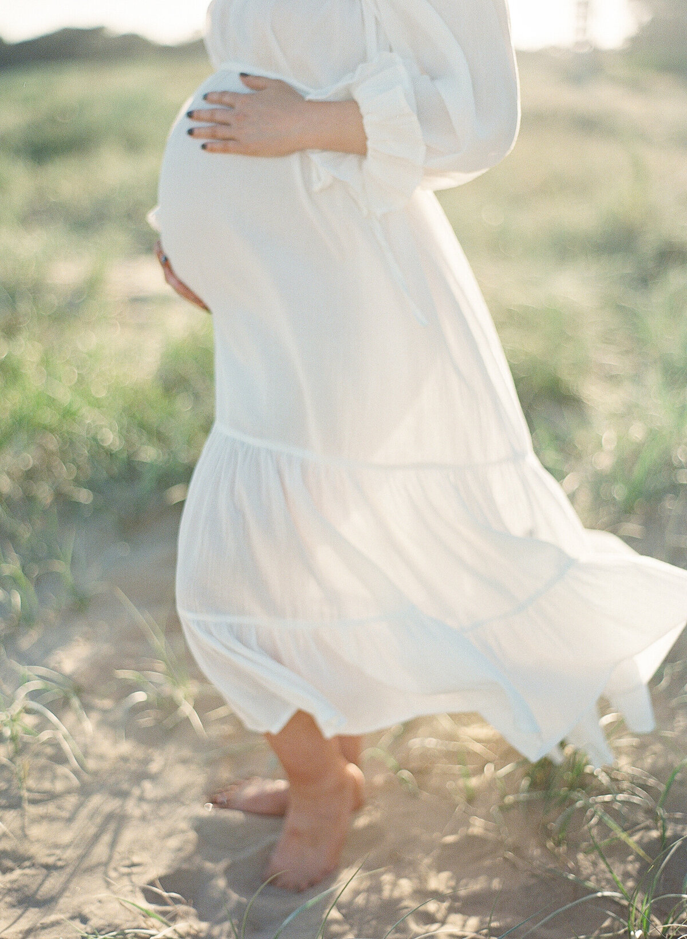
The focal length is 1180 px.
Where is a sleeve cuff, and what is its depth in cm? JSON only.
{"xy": [383, 137], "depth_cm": 174.6}
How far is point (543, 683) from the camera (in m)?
1.96
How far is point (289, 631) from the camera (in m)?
1.91
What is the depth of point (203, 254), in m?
1.88
